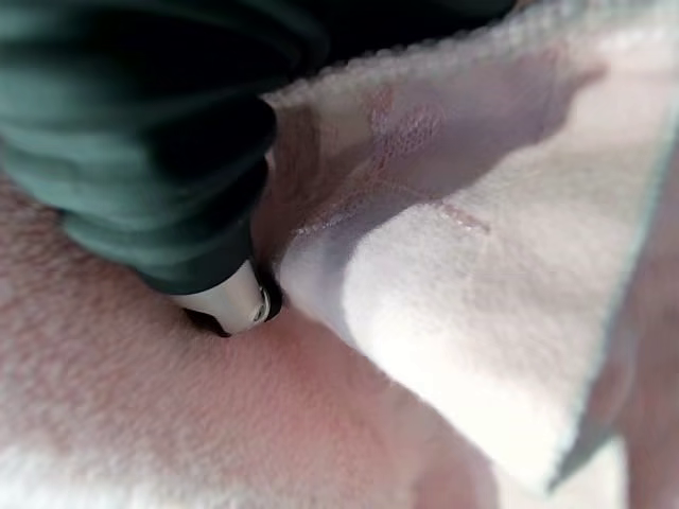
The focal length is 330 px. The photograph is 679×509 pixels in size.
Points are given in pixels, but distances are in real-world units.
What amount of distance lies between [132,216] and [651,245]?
165mm

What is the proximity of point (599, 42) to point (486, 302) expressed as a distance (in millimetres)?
95

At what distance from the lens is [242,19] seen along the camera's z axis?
5.9 centimetres

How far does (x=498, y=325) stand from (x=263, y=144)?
8.8 centimetres

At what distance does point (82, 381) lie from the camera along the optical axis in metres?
0.087

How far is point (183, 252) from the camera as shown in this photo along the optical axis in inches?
3.02

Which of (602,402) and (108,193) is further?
(602,402)

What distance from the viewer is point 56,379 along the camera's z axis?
0.277ft

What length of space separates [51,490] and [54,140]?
3.09 inches

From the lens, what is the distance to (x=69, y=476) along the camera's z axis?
80 millimetres

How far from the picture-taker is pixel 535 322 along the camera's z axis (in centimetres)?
11.0

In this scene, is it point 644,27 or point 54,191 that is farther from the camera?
point 644,27

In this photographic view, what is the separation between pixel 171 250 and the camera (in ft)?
0.248

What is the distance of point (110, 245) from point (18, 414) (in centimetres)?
4.0

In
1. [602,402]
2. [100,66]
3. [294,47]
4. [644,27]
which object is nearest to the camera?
[100,66]

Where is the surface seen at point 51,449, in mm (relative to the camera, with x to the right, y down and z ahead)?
(-65, 43, 80)

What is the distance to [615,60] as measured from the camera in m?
0.111

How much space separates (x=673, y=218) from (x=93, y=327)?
189mm

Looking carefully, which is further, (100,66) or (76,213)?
(76,213)

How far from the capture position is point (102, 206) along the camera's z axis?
65mm

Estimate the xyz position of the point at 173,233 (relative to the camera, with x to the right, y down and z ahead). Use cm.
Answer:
(-3.3, -0.8, 7.4)

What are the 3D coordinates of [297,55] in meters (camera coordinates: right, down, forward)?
(-0.005, -0.046, 0.072)

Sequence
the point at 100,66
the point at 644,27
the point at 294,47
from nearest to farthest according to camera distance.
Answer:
the point at 100,66, the point at 294,47, the point at 644,27
